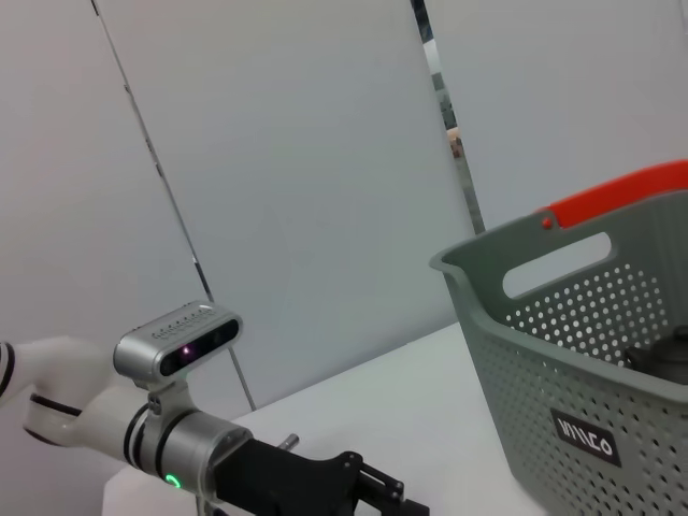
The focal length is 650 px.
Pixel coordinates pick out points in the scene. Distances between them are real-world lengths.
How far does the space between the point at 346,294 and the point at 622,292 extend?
40.3 centimetres

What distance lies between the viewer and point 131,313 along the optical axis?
823 mm

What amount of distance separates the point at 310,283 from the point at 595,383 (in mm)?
575

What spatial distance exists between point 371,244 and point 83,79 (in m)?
0.41

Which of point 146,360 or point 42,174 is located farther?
point 42,174

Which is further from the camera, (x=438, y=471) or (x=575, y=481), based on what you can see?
(x=438, y=471)

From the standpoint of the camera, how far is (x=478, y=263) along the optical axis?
53.8 cm

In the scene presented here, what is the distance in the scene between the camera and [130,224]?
0.81 metres

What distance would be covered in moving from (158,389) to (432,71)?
0.60 meters

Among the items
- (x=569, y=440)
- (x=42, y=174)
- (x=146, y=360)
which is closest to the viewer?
(x=569, y=440)

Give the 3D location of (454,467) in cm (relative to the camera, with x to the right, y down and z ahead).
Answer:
(9.2, 18.4, 58.2)

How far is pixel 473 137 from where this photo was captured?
903 mm

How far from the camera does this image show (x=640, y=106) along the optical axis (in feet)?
2.46

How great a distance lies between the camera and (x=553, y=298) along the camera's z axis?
56.7cm

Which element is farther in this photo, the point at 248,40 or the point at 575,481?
the point at 248,40

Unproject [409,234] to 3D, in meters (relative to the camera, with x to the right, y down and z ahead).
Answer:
(0.082, -0.036, 0.918)

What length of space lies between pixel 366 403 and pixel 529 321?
0.28 meters

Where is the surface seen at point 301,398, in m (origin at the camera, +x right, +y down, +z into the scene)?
(-0.064, 0.181, 0.853)

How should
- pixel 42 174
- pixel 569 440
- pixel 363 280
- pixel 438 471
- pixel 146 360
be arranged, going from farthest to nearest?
pixel 363 280 > pixel 42 174 > pixel 438 471 > pixel 146 360 > pixel 569 440

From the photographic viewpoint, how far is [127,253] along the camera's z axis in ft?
2.67

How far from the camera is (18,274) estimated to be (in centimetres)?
78.2

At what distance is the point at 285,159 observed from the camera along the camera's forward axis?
2.803 feet

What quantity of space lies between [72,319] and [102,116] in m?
0.25
